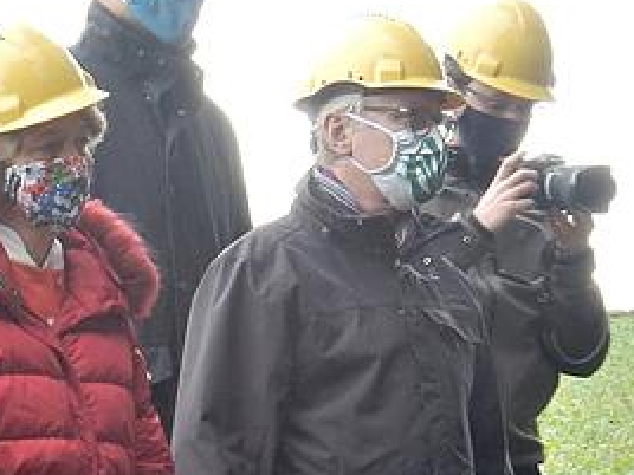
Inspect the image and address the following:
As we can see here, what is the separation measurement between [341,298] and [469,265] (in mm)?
917

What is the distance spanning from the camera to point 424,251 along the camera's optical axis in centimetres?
627

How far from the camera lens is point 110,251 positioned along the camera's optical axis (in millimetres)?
5572

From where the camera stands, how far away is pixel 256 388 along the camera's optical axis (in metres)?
5.77

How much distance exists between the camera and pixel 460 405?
594cm

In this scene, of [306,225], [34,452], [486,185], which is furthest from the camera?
[486,185]

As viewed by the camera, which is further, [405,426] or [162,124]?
[162,124]

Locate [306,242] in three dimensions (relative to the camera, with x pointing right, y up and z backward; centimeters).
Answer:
(-2, -1, -602)

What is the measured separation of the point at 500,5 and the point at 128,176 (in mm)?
1293

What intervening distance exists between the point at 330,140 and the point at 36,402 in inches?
53.0

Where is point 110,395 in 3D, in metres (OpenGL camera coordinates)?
(-0.41, -0.31, -5.28)

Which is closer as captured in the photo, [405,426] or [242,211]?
[405,426]

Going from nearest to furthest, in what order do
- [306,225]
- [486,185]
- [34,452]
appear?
[34,452] → [306,225] → [486,185]

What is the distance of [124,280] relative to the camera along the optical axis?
218 inches

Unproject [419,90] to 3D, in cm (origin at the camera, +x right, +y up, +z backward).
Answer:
(24, 34, -628)

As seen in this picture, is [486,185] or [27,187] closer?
[27,187]

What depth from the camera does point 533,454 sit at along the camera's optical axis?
6.98m

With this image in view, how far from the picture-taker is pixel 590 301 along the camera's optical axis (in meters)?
6.92

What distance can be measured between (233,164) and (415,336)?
1.40 meters

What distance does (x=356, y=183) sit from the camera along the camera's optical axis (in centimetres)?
615

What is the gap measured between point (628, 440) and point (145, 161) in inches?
724

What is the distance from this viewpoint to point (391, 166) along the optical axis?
6146mm

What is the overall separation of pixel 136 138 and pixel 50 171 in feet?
4.91
